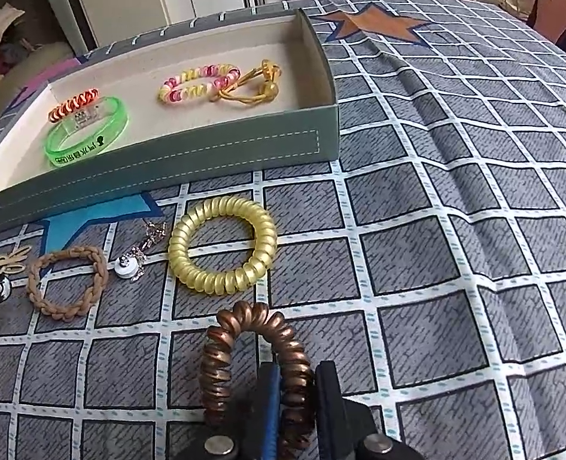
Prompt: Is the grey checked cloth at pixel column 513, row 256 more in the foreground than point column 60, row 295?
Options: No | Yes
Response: Yes

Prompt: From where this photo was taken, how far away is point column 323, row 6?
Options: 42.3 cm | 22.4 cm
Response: 42.3 cm

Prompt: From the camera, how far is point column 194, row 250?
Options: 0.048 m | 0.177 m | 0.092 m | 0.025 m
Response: 0.177 m

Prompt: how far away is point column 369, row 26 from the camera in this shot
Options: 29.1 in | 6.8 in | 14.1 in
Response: 14.1 in

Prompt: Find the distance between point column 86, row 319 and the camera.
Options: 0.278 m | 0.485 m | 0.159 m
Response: 0.159 m

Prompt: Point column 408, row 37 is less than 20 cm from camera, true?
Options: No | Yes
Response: No

